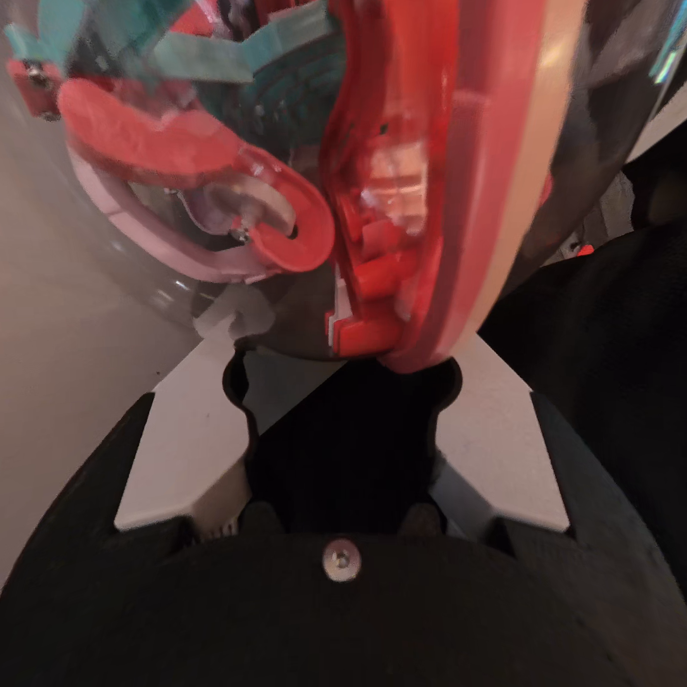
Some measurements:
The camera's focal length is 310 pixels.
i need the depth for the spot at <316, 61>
2.2 inches
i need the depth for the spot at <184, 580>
1.8 inches
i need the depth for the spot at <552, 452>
2.8 inches
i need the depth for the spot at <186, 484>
2.5 inches
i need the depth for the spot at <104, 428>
5.5 inches
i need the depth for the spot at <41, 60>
2.1 inches
